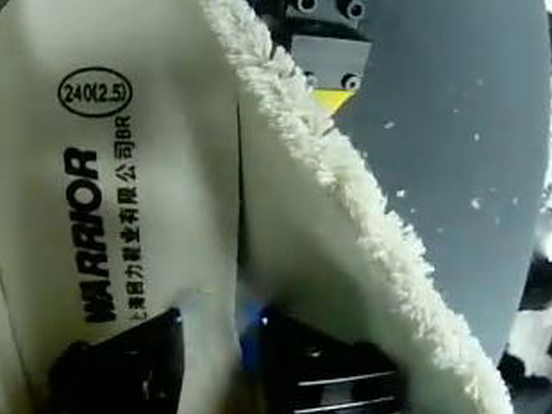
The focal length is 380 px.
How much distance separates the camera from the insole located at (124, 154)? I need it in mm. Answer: 79 millimeters.
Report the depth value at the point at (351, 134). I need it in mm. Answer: 122 millimeters.
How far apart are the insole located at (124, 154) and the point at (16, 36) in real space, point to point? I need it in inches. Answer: 1.6 inches.
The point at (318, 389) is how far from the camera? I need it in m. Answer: 0.070 meters.
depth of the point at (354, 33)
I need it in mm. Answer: 76 millimeters.
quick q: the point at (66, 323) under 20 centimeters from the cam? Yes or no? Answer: Yes.
